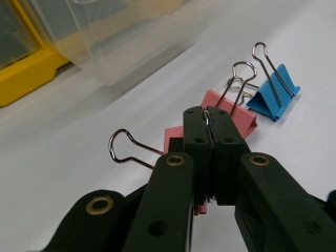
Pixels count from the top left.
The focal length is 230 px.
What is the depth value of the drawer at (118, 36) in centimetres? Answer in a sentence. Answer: The estimated depth of the drawer at (118, 36) from the camera is 16.6 cm.
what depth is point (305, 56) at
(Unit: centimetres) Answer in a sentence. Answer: The depth of point (305, 56) is 21.3 cm.
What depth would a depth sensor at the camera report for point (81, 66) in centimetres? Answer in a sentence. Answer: The camera sees point (81, 66) at a depth of 19.7 cm.
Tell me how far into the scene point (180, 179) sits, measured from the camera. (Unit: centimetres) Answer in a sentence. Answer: The distance from the camera to point (180, 179) is 6.5 cm.
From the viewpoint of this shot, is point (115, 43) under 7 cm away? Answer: Nope.
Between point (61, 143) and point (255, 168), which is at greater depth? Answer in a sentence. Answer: In this photo, of point (61, 143) and point (255, 168), the more distant one is point (61, 143).
